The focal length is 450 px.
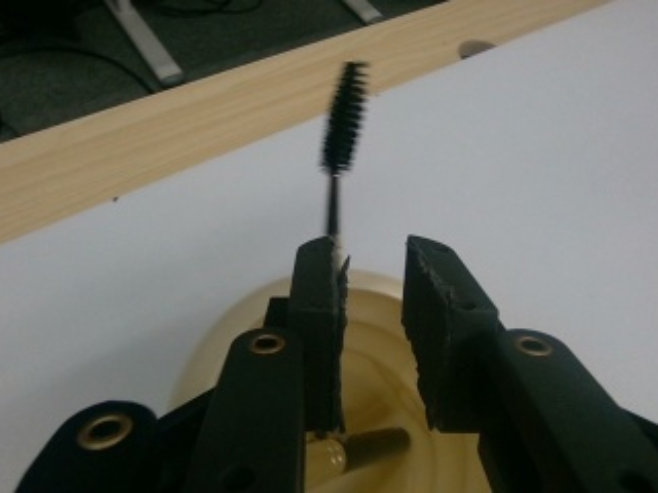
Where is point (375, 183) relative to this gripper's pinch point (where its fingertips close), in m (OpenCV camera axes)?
(0.020, -0.048, 0.178)

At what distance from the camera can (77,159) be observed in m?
0.302

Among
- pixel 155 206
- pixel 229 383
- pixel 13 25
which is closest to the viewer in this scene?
pixel 229 383

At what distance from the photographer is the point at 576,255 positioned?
0.917 feet

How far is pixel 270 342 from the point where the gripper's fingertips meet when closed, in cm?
4.5

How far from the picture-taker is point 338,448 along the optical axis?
141mm

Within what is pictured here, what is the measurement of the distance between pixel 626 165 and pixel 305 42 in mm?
1276

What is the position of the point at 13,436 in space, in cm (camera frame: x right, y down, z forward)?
(-13.7, 8.3, 19.3)

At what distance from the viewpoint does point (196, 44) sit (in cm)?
134.9

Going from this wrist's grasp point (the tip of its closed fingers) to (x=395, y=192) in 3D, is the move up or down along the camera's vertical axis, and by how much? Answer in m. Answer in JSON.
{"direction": "up", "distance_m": 0.043}

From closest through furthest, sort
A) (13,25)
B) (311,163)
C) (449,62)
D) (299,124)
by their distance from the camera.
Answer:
(311,163) → (299,124) → (449,62) → (13,25)

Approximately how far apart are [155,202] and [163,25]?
1.355 meters

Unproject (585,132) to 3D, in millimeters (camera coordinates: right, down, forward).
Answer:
(199, -89, 342)

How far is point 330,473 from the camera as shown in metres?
0.137

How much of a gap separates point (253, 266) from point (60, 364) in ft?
0.341

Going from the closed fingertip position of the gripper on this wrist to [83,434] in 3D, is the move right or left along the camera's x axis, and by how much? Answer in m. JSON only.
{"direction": "left", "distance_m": 0.043}

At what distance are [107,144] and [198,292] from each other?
0.483 feet

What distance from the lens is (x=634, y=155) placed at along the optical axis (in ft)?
1.100

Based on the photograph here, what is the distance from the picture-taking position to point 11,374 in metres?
0.206

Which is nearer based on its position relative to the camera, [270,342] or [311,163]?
[270,342]

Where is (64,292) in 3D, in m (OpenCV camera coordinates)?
(-0.136, 0.024, 0.230)

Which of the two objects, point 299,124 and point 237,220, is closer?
point 237,220

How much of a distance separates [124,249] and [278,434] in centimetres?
22.1

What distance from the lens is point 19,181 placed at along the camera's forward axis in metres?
0.287

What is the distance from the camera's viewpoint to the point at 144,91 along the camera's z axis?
48.26 inches

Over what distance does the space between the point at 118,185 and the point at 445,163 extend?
0.220 metres

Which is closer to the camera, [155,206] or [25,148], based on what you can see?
[155,206]
